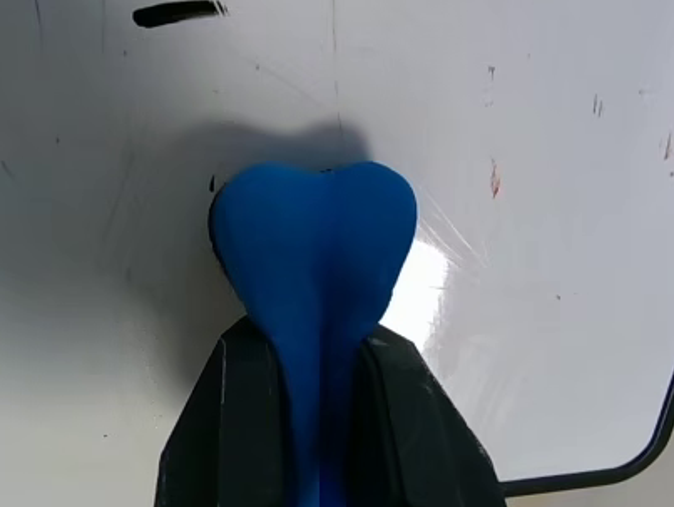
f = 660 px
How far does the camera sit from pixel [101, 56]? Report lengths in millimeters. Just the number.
104

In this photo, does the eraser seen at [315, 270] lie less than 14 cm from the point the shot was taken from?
yes

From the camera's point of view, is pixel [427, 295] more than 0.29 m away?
no

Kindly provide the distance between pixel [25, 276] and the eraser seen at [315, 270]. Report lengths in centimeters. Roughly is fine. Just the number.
5

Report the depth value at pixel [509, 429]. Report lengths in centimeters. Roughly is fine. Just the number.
16

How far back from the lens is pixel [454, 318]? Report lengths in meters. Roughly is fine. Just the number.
0.14

